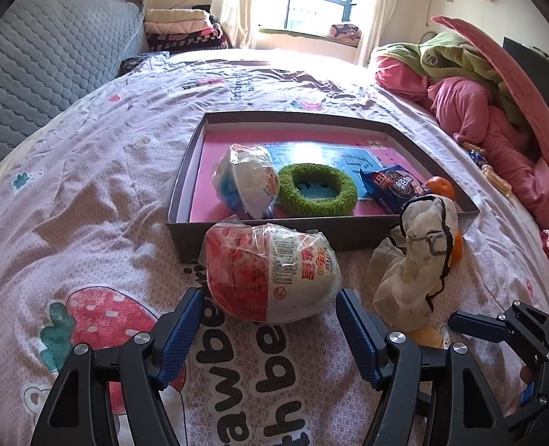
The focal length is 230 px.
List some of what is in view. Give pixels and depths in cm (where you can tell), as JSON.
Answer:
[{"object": "bedspread", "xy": [89, 198], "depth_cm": 17.7}, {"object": "red-and-white wrapped egg", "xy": [272, 271], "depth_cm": 10.1}, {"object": "blue-and-white wrapped egg", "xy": [245, 186], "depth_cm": 15.4}, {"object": "green ring", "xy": [317, 194]}, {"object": "mandarin", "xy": [440, 187], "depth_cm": 19.9}, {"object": "snack packet", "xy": [395, 187], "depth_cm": 19.3}]

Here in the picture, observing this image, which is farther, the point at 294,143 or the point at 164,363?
the point at 294,143

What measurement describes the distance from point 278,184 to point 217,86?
0.437 metres

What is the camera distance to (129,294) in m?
0.121

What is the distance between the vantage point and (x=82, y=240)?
0.156 m

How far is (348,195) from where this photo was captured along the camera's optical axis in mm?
184

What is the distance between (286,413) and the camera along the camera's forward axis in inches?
3.65

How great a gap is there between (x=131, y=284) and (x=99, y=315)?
1.28 inches

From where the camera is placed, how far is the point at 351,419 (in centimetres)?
9.0

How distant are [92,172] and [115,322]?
193mm

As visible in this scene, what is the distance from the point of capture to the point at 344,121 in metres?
0.329

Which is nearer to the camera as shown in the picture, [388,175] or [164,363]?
[164,363]

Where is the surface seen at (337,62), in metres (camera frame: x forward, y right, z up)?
(1.114, 0.384, 0.978)

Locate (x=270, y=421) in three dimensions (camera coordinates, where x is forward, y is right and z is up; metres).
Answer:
(0.088, -0.002, -0.104)

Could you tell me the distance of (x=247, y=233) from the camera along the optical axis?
0.113m

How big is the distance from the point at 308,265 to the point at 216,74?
66.2cm

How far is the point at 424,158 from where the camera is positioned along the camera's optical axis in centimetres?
26.9

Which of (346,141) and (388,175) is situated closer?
(388,175)
